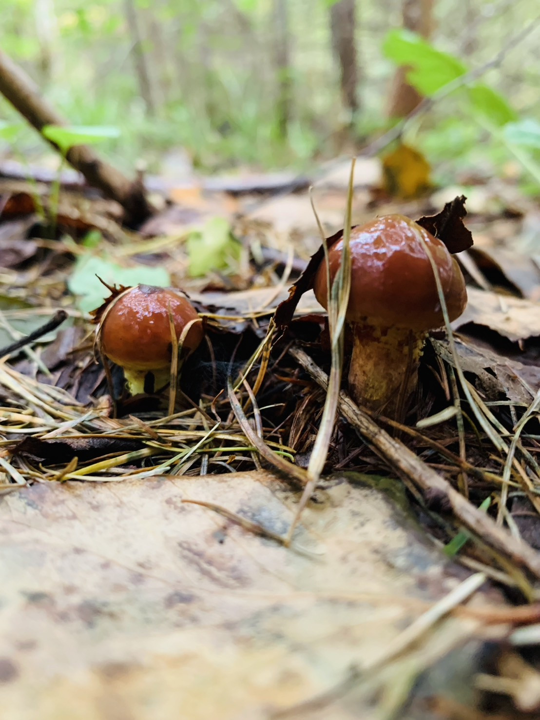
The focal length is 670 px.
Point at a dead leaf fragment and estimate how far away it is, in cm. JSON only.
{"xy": [450, 226], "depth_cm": 17.5}
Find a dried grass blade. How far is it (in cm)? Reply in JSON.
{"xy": [336, 357], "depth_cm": 16.1}
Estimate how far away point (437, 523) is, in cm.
14.6
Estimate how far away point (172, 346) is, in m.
0.196
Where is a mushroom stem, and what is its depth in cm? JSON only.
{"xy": [384, 366], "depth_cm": 17.2}
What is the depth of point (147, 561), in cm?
13.9
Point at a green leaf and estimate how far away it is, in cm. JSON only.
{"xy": [109, 276], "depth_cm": 26.3}
